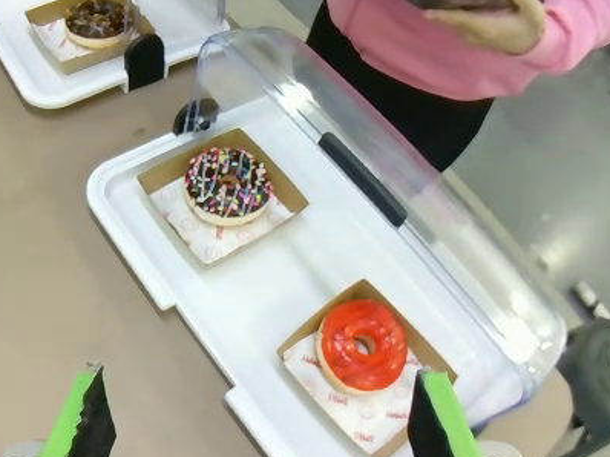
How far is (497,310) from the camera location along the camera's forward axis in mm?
397

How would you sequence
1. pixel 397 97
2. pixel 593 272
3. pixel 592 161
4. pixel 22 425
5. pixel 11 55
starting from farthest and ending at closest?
pixel 592 161 > pixel 593 272 > pixel 397 97 > pixel 11 55 > pixel 22 425

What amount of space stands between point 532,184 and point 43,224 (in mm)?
2087

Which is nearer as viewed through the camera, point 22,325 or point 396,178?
point 396,178

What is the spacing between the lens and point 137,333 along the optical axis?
20.12 inches

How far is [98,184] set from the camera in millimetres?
555

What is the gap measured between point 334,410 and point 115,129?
0.408 meters

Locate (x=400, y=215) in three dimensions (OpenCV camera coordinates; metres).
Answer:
(0.071, -0.010, 0.409)

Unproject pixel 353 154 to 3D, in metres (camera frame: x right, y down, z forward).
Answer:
(0.038, -0.058, 0.430)

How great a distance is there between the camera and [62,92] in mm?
612

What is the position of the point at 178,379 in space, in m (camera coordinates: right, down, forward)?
(-0.117, 0.142, 0.499)

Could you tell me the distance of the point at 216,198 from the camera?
0.572m

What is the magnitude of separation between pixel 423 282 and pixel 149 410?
33.0 centimetres

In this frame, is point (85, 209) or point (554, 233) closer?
point (85, 209)

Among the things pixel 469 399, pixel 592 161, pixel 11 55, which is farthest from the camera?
pixel 592 161

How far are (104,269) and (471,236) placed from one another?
0.353m

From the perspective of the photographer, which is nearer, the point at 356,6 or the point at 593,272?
the point at 356,6

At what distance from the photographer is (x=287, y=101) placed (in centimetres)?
46.6

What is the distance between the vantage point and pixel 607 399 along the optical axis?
1.209 metres

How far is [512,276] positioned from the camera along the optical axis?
428 millimetres

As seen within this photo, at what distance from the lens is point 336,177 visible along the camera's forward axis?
668 millimetres

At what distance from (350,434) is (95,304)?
27.6 cm

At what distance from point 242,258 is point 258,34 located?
0.229 m
